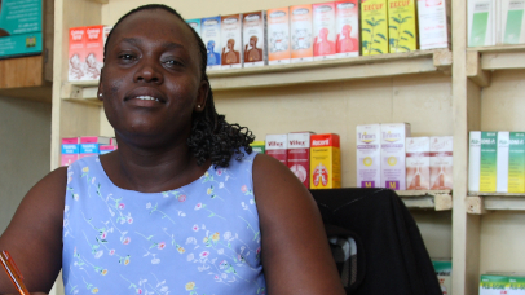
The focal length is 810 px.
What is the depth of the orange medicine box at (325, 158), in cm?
278.3
